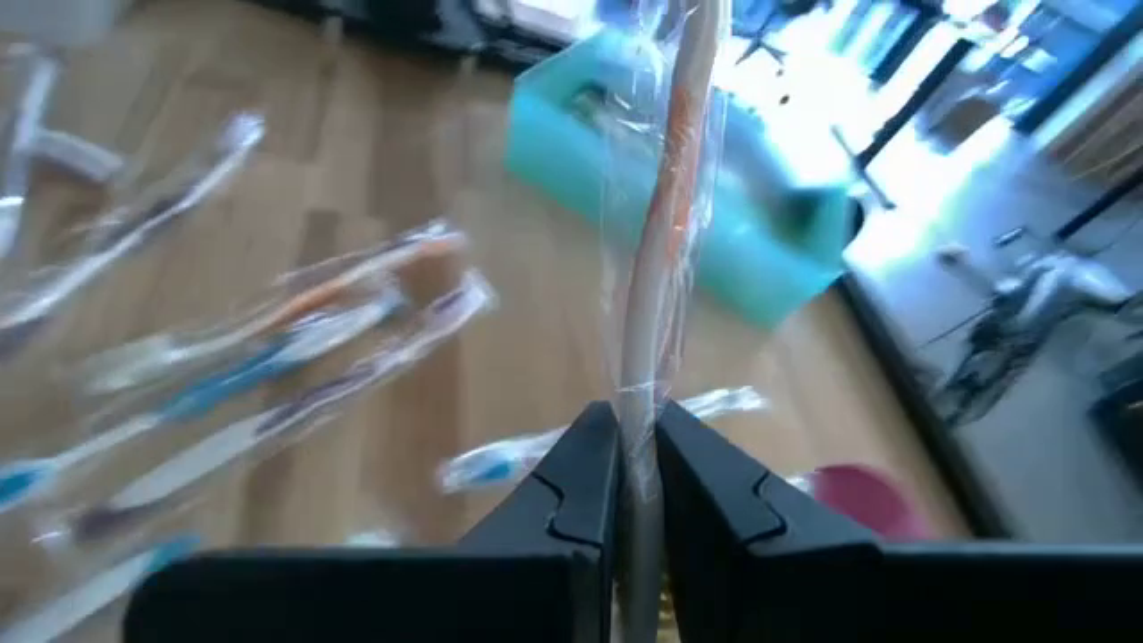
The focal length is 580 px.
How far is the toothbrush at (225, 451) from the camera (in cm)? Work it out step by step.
Actual span ≈ 20.7 cm
Edges: (83, 539), (489, 289)
Span in the image = sqrt((489 - 83)^2 + (539 - 289)^2) = 477 px
Depth = focal length * actual span / span in the image = 580 * 20.7 / 477 = 25.2 cm
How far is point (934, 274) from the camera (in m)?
2.519
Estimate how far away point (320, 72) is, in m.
0.419
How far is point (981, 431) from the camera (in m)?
1.927
